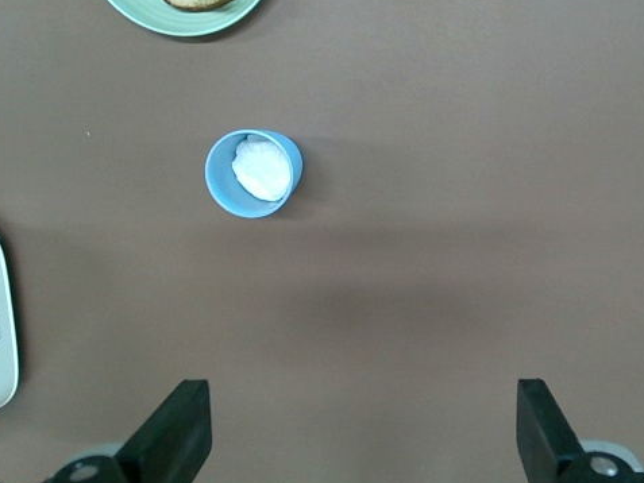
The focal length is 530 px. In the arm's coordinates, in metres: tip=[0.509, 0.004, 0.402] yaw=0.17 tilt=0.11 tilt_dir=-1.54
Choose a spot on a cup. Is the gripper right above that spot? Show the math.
Cup: pixel (227, 192)
Spot straight below the gripper: (394, 177)
Gap right in the picture ~ -0.161 m
Gap up in the picture ~ -0.001 m
Picture right, in the arm's axes = (cos(yaw), sin(yaw)) = (cos(0.17), sin(0.17)) = (0.986, 0.169)
Picture up, in the arm's axes = (-sin(yaw), cos(yaw)) = (-0.169, 0.986)
Move = gap right * picture right + gap up * picture up = -0.161 * (0.986, 0.169) + (-0.001) * (-0.169, 0.986) = (-0.159, -0.028) m
Goal = tip + move = (0.509, 0.004) + (-0.159, -0.028) = (0.350, -0.024) m
Length of the move = sqrt((-0.159)**2 + (-0.028)**2) = 0.161 m
Lined up (within 0.02 m)? 0.161 >= 0.02, so no
